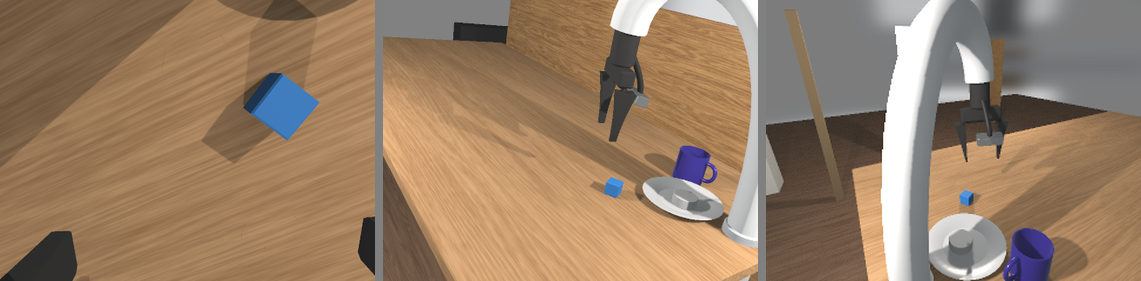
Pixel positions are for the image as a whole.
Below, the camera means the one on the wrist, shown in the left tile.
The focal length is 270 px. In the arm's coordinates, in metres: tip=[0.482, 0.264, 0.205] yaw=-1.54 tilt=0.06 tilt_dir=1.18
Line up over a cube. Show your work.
Cube: at (280, 105)
Where the gripper would land: (205, 139)
Error right in the picture ≈ 0.049 m
Error up in the picture ≈ 0.030 m
Picture right, in the arm's axes = (cos(yaw), sin(yaw)) = (cos(-1.54), sin(-1.54)) = (0.031, -1.000)
Picture up, in the arm's axes = (-sin(yaw), cos(yaw)) = (1.000, 0.031)
Move = error right × picture right + error up × picture up = 0.049 × (0.031, -1.000) + 0.030 × (1.000, 0.031) = (0.032, -0.048) m
New position = tip + move = (0.482, 0.264) + (0.032, -0.048) = (0.514, 0.216) m
Length of the move = √(0.032² + (-0.048)²) = 0.058 m
Lined up to begin with (within 0.02 m)? 0.058 ≥ 0.02, so no
